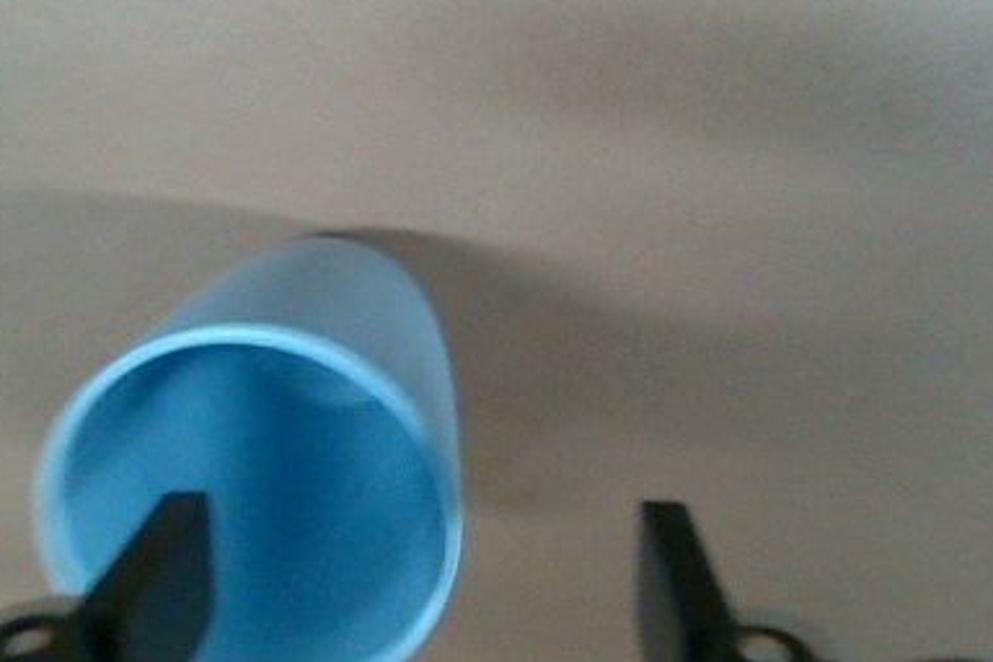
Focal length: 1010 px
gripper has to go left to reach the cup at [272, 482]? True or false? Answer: true
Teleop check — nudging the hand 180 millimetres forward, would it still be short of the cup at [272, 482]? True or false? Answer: false
